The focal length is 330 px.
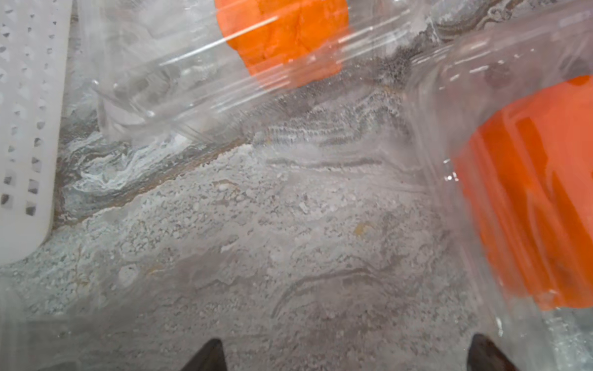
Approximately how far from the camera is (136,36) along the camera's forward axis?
0.22 metres

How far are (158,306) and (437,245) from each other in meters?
0.14

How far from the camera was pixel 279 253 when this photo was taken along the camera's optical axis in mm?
166

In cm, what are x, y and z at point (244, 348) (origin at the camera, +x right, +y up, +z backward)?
(-2.2, -6.8, -16.1)

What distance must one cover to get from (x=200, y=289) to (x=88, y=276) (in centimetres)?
6.2

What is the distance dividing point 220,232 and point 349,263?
6.7 cm

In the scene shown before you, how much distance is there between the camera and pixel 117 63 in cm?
22.1

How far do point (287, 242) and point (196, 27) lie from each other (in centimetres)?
13.8

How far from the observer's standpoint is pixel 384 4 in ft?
0.59

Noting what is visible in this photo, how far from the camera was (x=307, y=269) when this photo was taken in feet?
0.53

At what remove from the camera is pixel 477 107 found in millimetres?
153

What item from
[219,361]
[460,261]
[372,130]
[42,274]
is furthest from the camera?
[42,274]

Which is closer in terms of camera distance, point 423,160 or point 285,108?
point 423,160

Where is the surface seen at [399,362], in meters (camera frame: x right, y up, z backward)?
(0.045, -0.070, -0.141)

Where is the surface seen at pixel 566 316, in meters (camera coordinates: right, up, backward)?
(0.112, -0.051, -0.125)

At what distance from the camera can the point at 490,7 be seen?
162mm

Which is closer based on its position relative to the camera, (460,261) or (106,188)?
(460,261)

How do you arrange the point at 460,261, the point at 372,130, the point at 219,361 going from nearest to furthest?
the point at 219,361
the point at 460,261
the point at 372,130

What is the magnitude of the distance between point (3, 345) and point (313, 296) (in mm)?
158

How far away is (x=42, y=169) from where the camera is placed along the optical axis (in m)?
0.19

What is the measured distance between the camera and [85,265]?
193 mm

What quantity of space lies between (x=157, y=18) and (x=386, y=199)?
0.592 feet

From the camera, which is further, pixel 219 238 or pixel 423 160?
pixel 219 238
